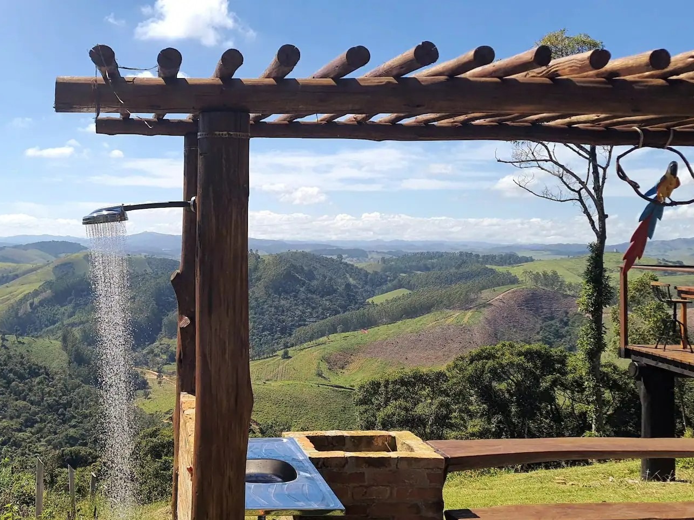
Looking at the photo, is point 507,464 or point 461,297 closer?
point 507,464

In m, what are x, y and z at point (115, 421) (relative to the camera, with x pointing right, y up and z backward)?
(-11.09, -7.74, -31.92)

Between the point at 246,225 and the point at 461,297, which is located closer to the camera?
the point at 246,225

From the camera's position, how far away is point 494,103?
7.95ft

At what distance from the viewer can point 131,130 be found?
3.75 metres

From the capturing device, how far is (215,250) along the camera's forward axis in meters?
2.33

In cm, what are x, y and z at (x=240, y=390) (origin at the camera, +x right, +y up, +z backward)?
(-39, -47, -240)

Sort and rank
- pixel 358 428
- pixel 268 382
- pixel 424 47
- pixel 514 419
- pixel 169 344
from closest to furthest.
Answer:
pixel 424 47 < pixel 514 419 < pixel 358 428 < pixel 268 382 < pixel 169 344

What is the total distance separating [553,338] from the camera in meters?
40.1

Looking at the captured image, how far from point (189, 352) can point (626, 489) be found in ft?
13.8

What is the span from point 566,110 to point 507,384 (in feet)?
48.6

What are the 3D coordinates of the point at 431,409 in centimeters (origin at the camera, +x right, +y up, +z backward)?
(226, -401, -1769)

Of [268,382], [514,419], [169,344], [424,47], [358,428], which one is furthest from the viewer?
[169,344]

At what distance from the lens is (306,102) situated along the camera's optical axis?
2.39m

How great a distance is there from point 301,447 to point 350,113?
2129mm

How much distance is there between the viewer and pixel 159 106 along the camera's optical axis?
2.34 meters

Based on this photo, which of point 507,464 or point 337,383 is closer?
point 507,464

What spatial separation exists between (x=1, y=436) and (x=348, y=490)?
93.8 ft

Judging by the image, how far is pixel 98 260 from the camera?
3544 millimetres

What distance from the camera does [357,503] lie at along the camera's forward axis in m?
3.72

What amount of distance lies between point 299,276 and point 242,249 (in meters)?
66.1

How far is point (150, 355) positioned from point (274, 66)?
50.0 m

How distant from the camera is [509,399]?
16.5m
